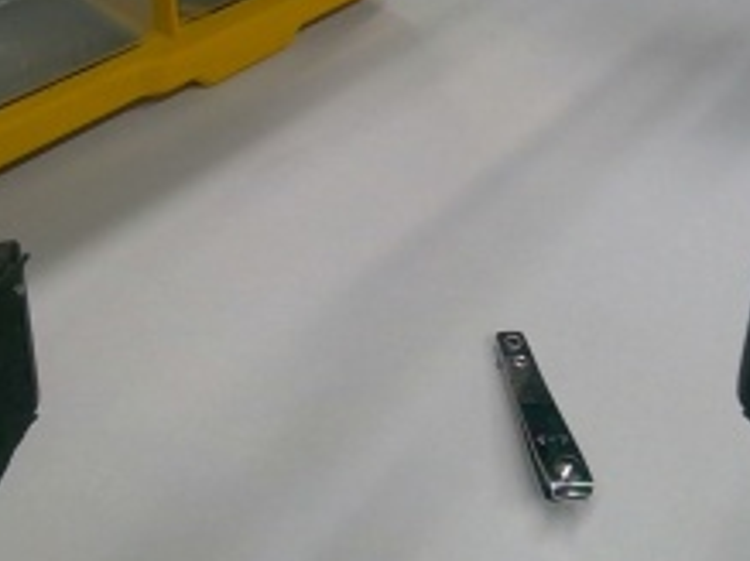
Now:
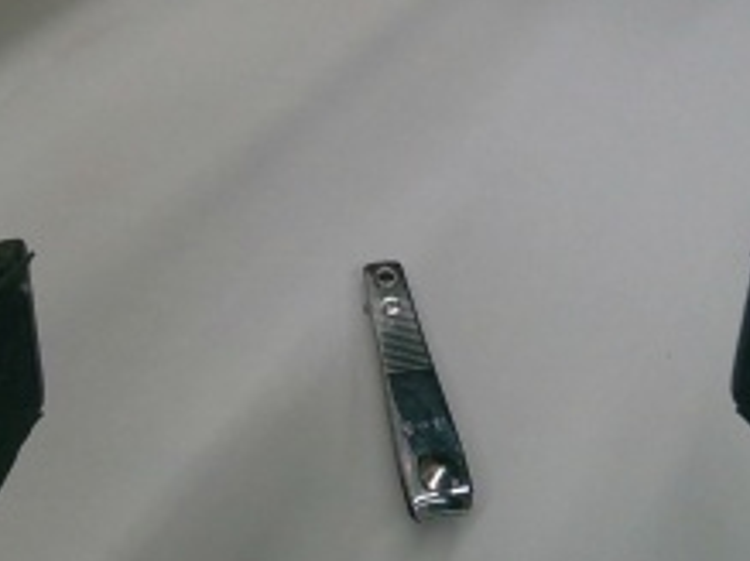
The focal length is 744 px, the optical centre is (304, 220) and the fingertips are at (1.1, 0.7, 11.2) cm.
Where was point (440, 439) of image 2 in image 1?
[565, 449]
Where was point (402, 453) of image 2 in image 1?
[536, 457]
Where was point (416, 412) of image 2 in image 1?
[544, 429]
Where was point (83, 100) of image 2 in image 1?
[273, 206]
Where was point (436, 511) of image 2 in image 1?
[566, 494]
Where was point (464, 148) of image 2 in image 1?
[560, 258]
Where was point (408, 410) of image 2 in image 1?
[538, 428]
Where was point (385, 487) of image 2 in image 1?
[523, 483]
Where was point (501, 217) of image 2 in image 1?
[593, 308]
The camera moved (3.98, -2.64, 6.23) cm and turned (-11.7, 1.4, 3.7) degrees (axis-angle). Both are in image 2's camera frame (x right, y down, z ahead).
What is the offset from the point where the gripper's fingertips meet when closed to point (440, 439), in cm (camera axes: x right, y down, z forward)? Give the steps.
In image 1: (565, 449)
Lens distortion: small
Corrected for the turn = (565, 449) rotated by (11.7, -1.4, -3.7) degrees = (544, 274)
Shift in y = 274 - 439 = -165 px
Pixels from centre = 274 - 220 = 54 px
Depth = (focal length * move down - pixels from centre * move ahead) / shift = (744 * (-2.64) - 54 * 6.23) / (-165) = (-1964.16 - 336.42) / (-165) = -2300.58 / (-165) = 13.9 cm
Right of the camera = (x - centre x) * depth / focal length = (440 - 304) * 13.9 / 744 = 2.5 cm
Down from the camera = (y - centre y) * depth / focal length = (439 - 220) * 13.9 / 744 = 4.1 cm
From the fingertips = (right, down, depth) - fingertips = (2.5, 4.1, 13.9) - (1.1, 0.7, 11.2) = (1.4, 3.4, 2.7) cm
Between the fingers? no
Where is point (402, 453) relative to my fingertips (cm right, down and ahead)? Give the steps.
In image 1: (536, 457)
Lens distortion: small
Corrected for the turn = (536, 457) rotated by (11.7, -1.4, -3.7) degrees = (517, 283)
Shift in y = 283 - 453 = -170 px
Pixels from centre = 283 - 220 = 63 px
Depth = (focal length * move down - pixels from centre * move ahead) / shift = (744 * (-2.64) - 63 * 6.23) / (-170) = (-1964.16 - 392.49) / (-170) = -2356.65 / (-170) = 13.9 cm
Right of the camera = (x - centre x) * depth / focal length = (402 - 304) * 13.9 / 744 = 1.8 cm
Down from the camera = (y - centre y) * depth / focal length = (453 - 220) * 13.9 / 744 = 4.4 cm
From the fingertips = (right, down, depth) - fingertips = (1.8, 4.4, 13.9) - (1.1, 0.7, 11.2) = (0.7, 3.7, 2.7) cm
Between the fingers? no
